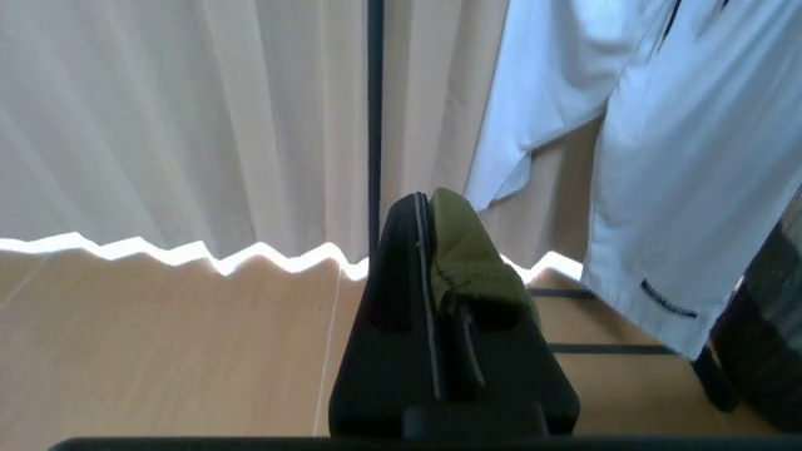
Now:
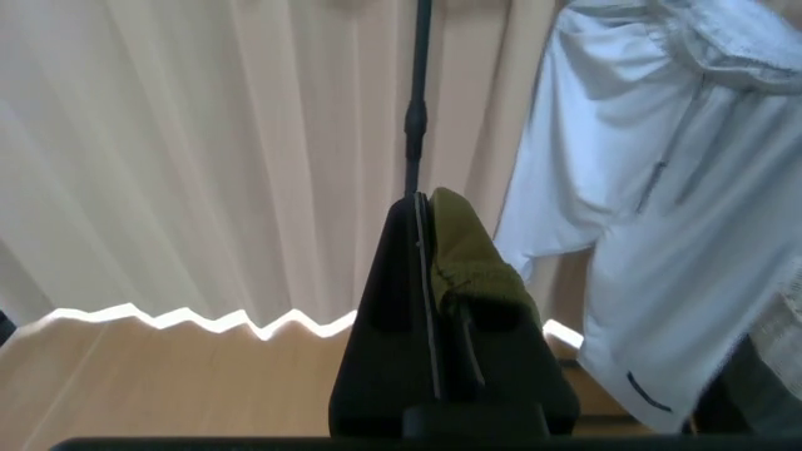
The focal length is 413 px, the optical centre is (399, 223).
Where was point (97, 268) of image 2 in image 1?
[30, 183]
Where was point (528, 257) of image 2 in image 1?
[524, 150]
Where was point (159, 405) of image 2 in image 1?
[98, 339]
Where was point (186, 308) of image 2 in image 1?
[138, 238]
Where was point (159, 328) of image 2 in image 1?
[109, 260]
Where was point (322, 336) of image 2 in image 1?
[291, 271]
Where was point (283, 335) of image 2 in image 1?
[247, 270]
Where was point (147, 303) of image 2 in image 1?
[94, 232]
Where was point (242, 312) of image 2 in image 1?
[200, 243]
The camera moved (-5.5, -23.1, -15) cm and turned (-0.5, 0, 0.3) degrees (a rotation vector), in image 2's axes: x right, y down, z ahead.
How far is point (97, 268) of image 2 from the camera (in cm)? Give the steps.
Match in image 1: (30, 183)
Lens distortion: small
Corrected for the turn = (30, 183) rotated by (0.5, 0, -0.3) degrees = (29, 181)
Disparity in y = 181 - 268 = -87 px
Pixels from centre = 181 - 223 = -42 px
Depth = (focal length * move down - pixels from centre * move ahead) / disparity = (413 * (-23.1) - (-42) * (-15)) / (-87) = (-9540.3 - 630) / (-87) = -10170.3 / (-87) = 116.9 cm
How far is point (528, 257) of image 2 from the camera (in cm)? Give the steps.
Match in image 1: (524, 150)
Lens distortion: small
Corrected for the turn = (524, 150) rotated by (0.5, 0, -0.3) degrees = (524, 146)
Disparity in y = 146 - 257 = -111 px
Pixels from centre = 146 - 223 = -77 px
Depth = (focal length * move down - pixels from centre * move ahead) / disparity = (413 * (-23.1) - (-77) * (-15)) / (-111) = (-9540.3 - 1155) / (-111) = -10695.3 / (-111) = 96.4 cm
